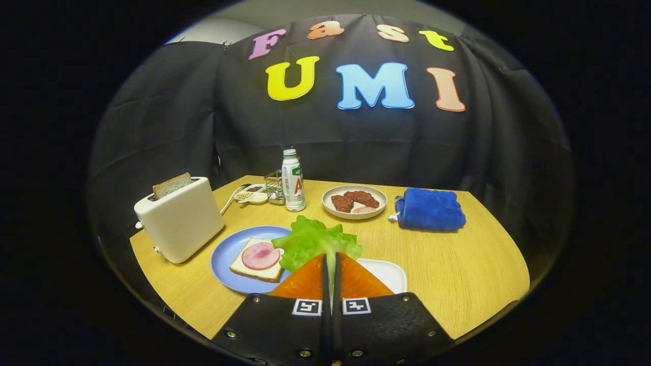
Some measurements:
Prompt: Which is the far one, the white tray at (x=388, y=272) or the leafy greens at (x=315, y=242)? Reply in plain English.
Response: In terms of distance to the camera, between the white tray at (x=388, y=272) and the leafy greens at (x=315, y=242) the larger belongs to the white tray.

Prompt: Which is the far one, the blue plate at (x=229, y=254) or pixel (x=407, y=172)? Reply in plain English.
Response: In terms of distance to the camera, between the blue plate at (x=229, y=254) and pixel (x=407, y=172) the larger belongs to pixel (x=407, y=172).

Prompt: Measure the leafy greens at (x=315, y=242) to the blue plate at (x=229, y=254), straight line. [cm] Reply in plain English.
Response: The distance of the leafy greens at (x=315, y=242) from the blue plate at (x=229, y=254) is about 24.8 cm.

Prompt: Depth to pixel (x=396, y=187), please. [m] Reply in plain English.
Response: From where the picture was taken, pixel (x=396, y=187) is about 0.658 m away.

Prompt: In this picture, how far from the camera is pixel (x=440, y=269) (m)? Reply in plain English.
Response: Pixel (x=440, y=269) sits 0.222 m from the camera.

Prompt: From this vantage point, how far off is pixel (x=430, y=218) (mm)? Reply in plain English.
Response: The distance between the lens and pixel (x=430, y=218) is 340 mm.

